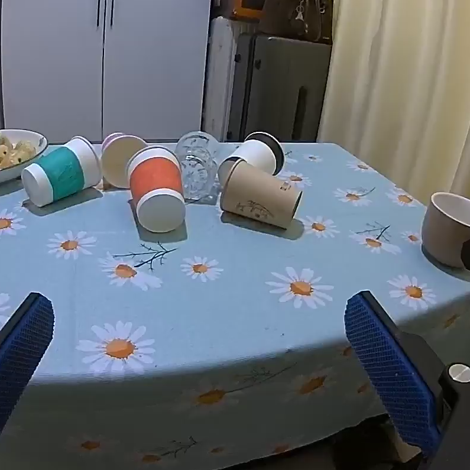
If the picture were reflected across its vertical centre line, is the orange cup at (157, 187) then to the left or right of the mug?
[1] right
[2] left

[1] right

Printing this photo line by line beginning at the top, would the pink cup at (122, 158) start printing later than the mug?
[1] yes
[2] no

[2] no

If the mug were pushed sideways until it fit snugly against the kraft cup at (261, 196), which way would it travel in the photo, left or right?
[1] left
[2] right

[1] left

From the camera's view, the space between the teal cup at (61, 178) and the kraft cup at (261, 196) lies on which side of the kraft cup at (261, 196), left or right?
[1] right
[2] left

[2] left

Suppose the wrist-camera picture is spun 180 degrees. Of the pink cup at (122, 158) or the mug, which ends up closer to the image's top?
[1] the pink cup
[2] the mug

[2] the mug

